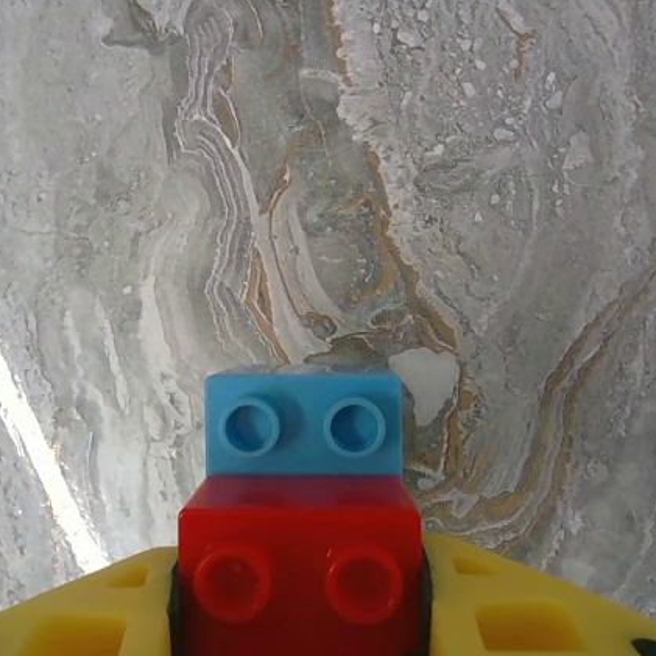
**Let me know the depth of the red brick near (301, 602). A rough figure will do. Answer in a sentence.**
The distance from the camera to the red brick near (301, 602) is 3 inches.

**What is the distance between the camera and the red block? A rough figure will do. Answer in a sentence.**
Measured from the camera, the red block is 3 inches away.

**how far the light blue brick near (304, 423) from the red brick near (301, 602)
A rough figure will do. Answer in a sentence.**
A string stretched from the light blue brick near (304, 423) to the red brick near (301, 602) would measure 1 inch.

**How long is the light blue brick near (304, 423) physically? A rough figure will do. Answer in a sentence.**
End to end, the light blue brick near (304, 423) spans about 1 inch.

